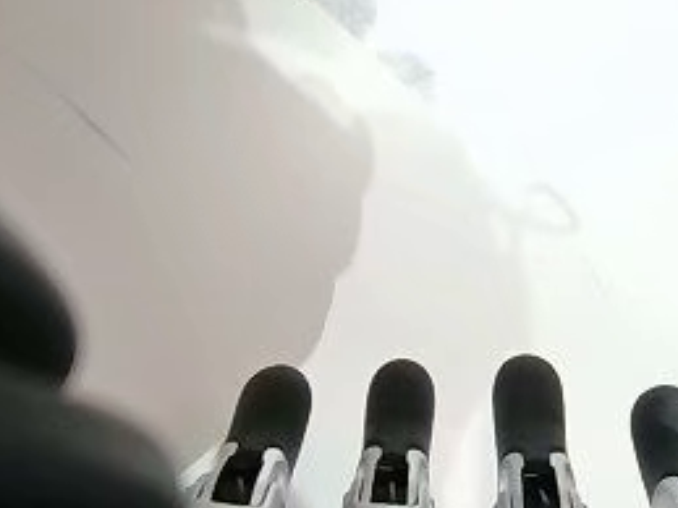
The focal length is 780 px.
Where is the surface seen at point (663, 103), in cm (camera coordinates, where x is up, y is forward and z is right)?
(11.1, 59.4, 24.3)

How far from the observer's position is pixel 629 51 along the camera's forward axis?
1.906ft

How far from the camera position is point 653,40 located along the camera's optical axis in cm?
57.7

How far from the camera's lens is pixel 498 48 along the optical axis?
58.6 cm

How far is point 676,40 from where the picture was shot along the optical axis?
1.890 feet

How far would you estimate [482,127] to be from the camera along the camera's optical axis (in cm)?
61.1

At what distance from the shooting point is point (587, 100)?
1.961 ft

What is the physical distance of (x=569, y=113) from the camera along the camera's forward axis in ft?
1.978

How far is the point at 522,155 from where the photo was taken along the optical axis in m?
0.620

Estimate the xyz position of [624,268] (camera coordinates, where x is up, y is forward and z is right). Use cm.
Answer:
(-1.2, 65.4, 24.2)

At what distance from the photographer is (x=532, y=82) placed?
0.594 m
